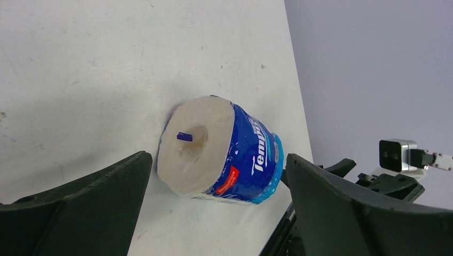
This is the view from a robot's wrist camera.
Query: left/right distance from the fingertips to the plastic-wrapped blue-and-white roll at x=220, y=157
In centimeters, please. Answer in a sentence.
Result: Relative to the jaws, the side-to-side position of the plastic-wrapped blue-and-white roll at x=220, y=157 is 0.1 cm to the right.
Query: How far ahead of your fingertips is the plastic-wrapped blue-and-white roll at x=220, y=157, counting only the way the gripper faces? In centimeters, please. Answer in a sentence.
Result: The along-axis distance from the fingertips to the plastic-wrapped blue-and-white roll at x=220, y=157 works out to 2.9 cm.
